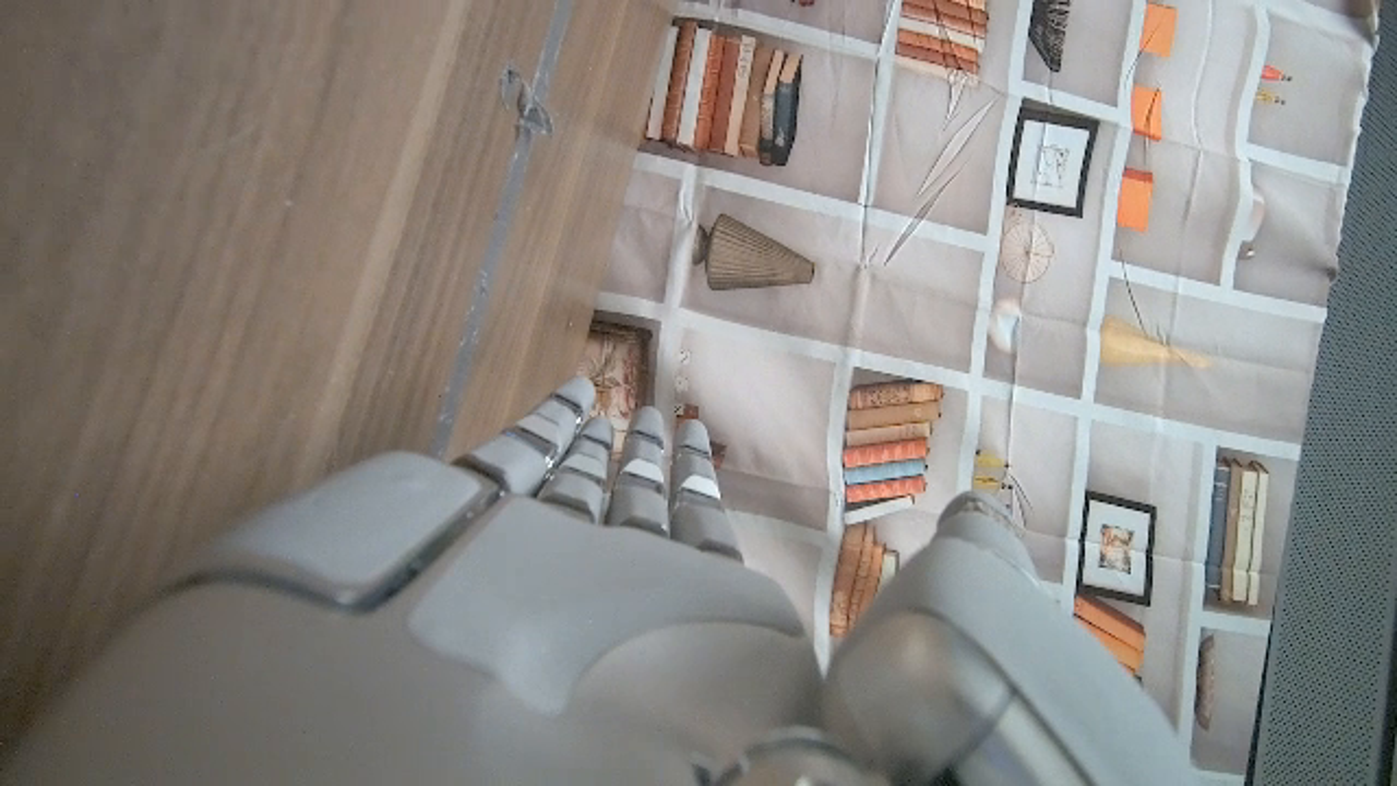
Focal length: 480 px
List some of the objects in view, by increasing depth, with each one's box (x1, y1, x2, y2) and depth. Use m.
1. brown wooden panel: [447, 0, 670, 456]; 0.338 m
2. bookshelf print fabric backdrop: [598, 0, 1375, 782]; 0.579 m

